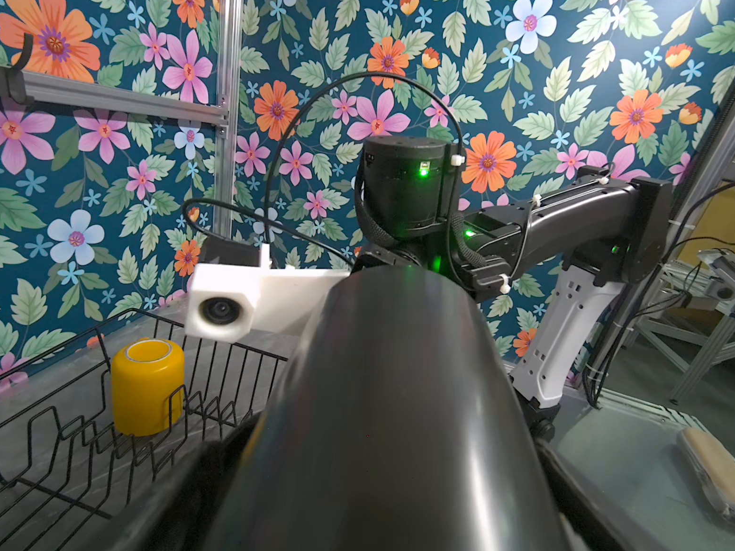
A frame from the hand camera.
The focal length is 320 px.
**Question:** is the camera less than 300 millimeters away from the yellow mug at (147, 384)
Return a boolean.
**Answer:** false

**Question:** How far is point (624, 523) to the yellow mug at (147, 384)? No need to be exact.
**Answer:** 486 millimeters

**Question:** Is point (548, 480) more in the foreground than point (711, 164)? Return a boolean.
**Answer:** true

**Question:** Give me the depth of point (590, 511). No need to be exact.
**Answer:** 64 millimeters

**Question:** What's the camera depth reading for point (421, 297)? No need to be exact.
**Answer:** 108 millimeters

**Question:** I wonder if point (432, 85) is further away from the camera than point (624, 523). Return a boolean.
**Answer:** true

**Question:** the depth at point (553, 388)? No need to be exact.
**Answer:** 456 millimeters

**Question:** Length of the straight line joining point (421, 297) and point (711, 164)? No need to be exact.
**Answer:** 814 millimeters

